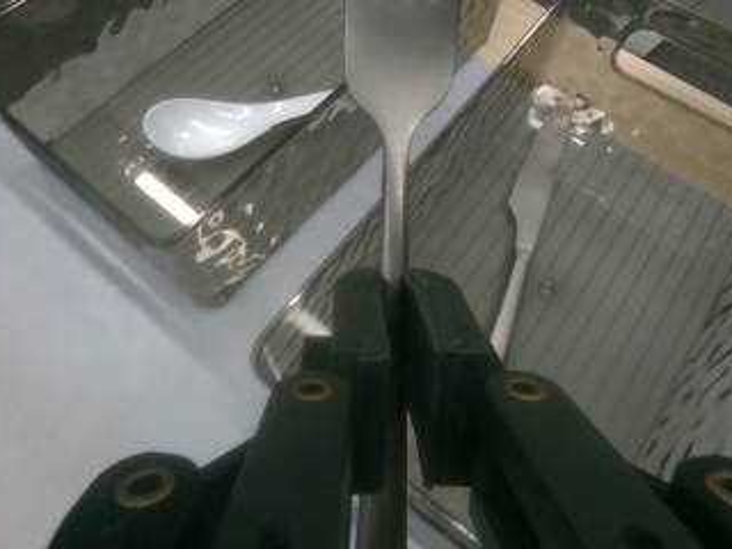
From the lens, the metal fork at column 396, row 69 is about 11 cm away.
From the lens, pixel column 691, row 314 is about 26 cm away.
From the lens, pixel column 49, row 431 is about 22 cm away.
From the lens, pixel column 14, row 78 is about 24 cm away.
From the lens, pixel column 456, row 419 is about 7 cm away.
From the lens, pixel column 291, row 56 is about 32 cm away.
